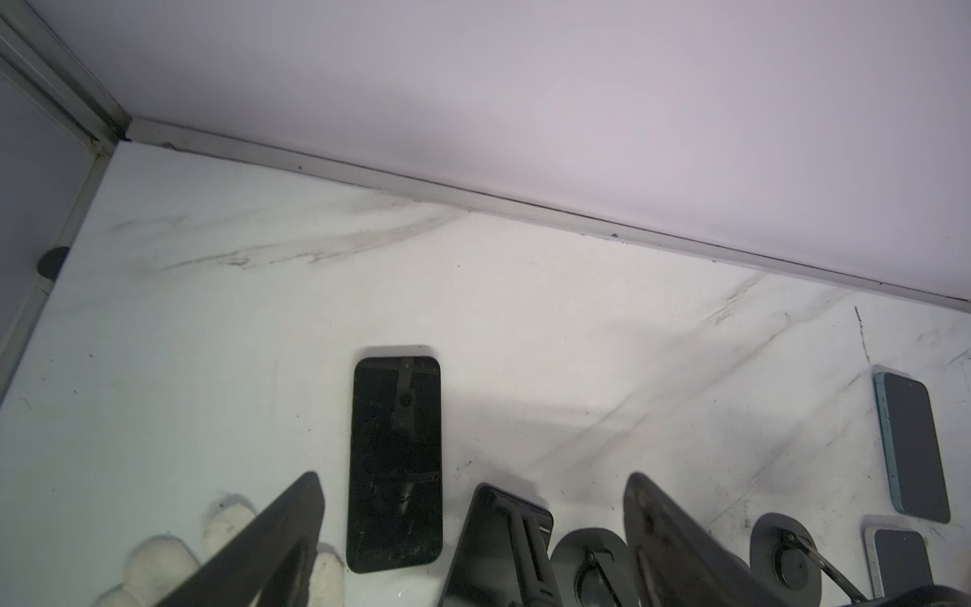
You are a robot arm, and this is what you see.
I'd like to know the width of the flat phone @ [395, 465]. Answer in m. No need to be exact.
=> 0.07 m
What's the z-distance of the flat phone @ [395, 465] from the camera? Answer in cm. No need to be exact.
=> 27 cm
